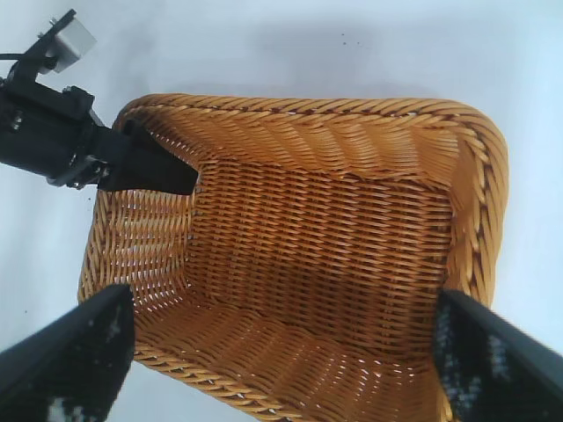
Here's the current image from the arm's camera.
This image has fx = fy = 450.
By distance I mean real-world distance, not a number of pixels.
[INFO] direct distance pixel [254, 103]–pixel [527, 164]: 18 centimetres
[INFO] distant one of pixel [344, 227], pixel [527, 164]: pixel [344, 227]
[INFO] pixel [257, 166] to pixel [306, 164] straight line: 5 centimetres
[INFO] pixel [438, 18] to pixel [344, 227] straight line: 16 centimetres
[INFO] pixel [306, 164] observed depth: 34 centimetres
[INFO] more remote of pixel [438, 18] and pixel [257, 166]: pixel [257, 166]
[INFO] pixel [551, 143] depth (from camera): 27 centimetres
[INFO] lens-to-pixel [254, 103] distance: 29 centimetres
